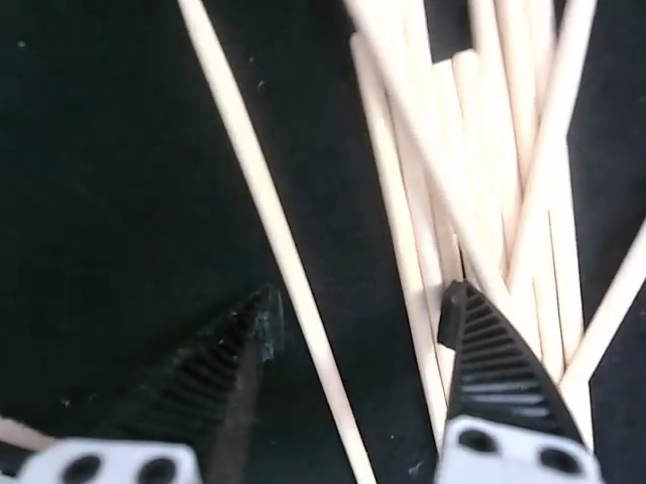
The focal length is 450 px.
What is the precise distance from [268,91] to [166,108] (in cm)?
2.6

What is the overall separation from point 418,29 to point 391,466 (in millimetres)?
136

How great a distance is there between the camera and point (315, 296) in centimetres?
13.1

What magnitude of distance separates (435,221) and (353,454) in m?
0.084

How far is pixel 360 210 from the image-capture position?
0.402ft

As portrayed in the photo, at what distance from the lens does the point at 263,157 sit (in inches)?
4.61

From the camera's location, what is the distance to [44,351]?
134 millimetres

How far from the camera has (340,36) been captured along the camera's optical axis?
108 mm

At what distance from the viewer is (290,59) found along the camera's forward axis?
0.110 m

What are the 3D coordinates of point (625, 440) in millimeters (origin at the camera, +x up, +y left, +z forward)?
(-69, -101, 157)

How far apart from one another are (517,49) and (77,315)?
13.7 cm

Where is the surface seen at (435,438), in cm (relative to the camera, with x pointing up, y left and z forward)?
(-6.5, -3.4, 15.2)

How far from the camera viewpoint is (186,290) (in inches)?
4.98

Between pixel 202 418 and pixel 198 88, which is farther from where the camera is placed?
pixel 198 88

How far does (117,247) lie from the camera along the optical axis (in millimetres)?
123

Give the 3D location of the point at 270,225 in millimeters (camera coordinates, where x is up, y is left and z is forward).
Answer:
(5, 17, 122)

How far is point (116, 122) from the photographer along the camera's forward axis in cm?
11.4

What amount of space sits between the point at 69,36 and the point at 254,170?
2.06 inches

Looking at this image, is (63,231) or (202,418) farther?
(63,231)

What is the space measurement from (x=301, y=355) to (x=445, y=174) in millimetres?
68
